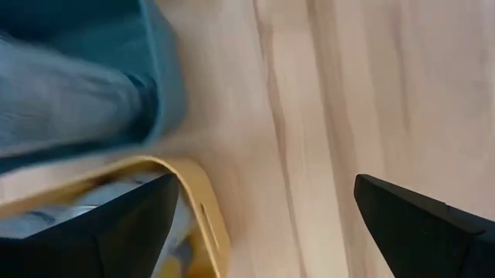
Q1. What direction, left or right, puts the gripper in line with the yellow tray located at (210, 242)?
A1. left

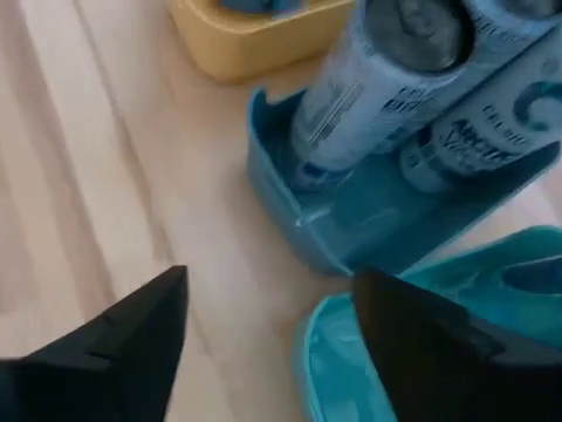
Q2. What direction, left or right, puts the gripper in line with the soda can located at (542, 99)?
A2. right

